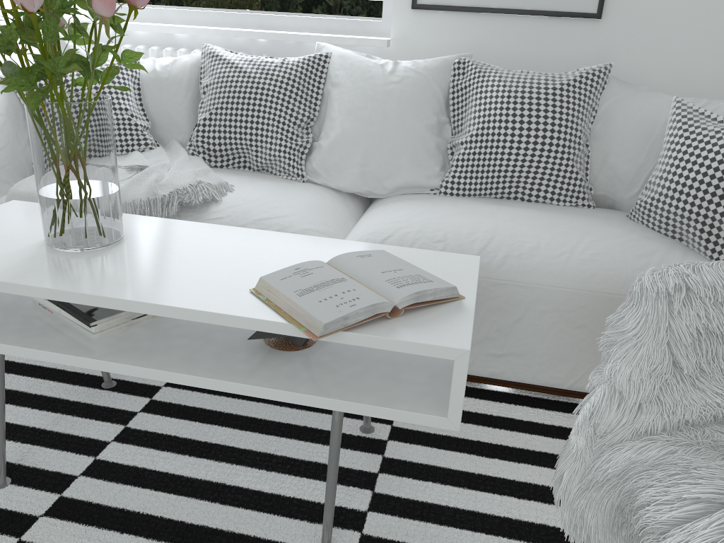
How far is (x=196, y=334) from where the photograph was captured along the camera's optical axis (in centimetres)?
130

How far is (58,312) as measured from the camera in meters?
1.33

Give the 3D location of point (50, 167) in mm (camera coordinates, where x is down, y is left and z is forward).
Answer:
(-206, 620, 1247)

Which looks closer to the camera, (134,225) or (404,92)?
(134,225)

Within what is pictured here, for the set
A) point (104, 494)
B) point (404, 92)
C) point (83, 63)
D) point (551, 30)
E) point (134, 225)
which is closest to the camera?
point (83, 63)

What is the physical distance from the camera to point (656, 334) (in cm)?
94

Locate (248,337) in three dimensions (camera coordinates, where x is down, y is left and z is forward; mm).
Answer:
(137, 235, 1300)

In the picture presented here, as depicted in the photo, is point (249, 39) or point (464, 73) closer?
point (464, 73)

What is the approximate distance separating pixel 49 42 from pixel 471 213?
3.96ft

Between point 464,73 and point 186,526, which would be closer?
point 186,526

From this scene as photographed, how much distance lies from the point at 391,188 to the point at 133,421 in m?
1.09

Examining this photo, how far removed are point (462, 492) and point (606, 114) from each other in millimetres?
1330

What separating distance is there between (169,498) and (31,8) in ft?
3.28

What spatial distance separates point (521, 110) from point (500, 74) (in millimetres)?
182

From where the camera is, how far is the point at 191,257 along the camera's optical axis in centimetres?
133

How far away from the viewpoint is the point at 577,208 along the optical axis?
202cm

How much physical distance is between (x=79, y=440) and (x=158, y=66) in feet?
4.78

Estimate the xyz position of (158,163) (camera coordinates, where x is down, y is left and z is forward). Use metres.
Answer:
(-0.35, 0.66, 2.04)

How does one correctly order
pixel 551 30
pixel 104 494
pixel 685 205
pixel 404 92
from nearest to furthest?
pixel 104 494
pixel 685 205
pixel 404 92
pixel 551 30

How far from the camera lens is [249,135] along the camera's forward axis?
223cm

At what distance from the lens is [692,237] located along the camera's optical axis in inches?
69.5

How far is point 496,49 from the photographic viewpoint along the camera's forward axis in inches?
97.8

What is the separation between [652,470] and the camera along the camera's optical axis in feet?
2.80
